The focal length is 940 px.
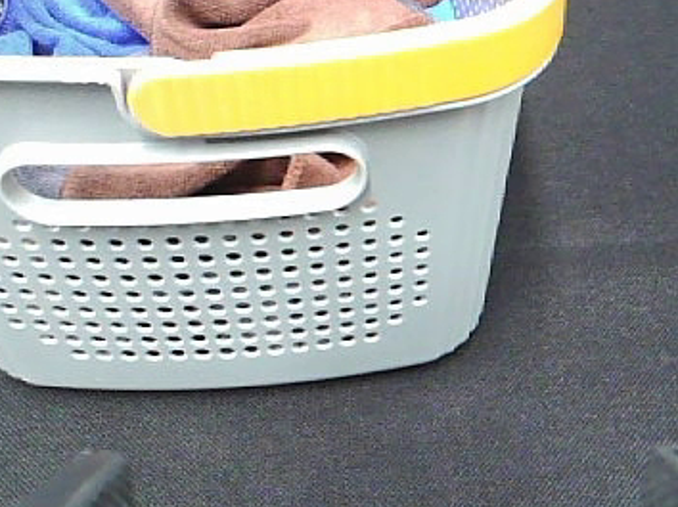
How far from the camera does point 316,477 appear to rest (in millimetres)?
401

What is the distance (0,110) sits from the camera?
0.29 metres

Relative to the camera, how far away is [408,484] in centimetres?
39.7

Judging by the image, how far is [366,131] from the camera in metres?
0.30

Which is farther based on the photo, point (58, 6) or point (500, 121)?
point (58, 6)

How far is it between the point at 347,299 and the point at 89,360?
0.371ft

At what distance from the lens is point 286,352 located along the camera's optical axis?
15.90 inches

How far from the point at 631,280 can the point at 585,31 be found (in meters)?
0.21

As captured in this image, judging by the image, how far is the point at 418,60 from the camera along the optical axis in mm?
275

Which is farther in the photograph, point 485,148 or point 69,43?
point 69,43

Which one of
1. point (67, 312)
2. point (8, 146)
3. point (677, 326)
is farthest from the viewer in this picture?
point (677, 326)

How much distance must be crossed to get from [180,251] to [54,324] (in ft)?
0.23

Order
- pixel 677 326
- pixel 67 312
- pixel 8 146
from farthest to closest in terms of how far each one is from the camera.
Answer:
1. pixel 677 326
2. pixel 67 312
3. pixel 8 146

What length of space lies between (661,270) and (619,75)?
0.16 m

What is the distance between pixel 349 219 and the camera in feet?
1.11

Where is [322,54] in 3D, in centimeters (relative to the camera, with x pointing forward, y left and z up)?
(27.1, 0.5, 5.7)

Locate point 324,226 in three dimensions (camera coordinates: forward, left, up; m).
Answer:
(0.341, 0.005, 0.010)

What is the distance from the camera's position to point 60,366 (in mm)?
406

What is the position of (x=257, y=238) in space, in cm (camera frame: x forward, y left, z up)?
(34.3, 2.9, 0.6)

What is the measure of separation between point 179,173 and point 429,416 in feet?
0.51

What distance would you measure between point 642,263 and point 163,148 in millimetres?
275

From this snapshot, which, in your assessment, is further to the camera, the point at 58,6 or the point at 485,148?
the point at 58,6

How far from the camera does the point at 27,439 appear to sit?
41.8cm
